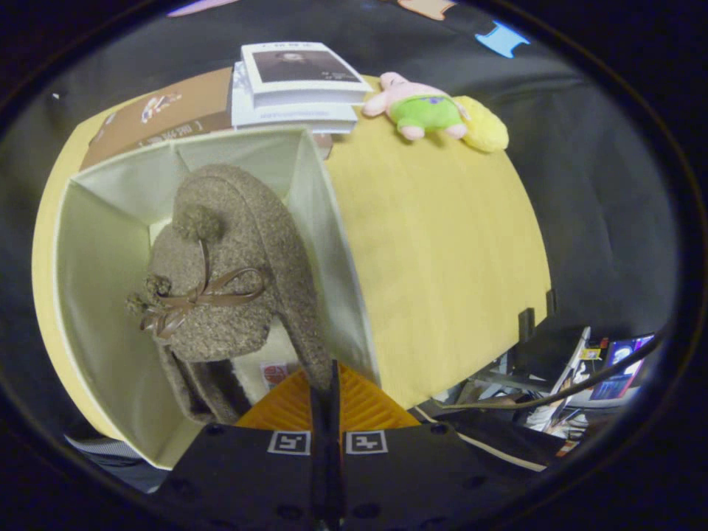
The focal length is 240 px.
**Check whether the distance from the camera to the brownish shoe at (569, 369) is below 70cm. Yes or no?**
brownish shoe not found

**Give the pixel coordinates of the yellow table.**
(442, 244)

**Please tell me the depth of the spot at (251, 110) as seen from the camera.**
23.1cm

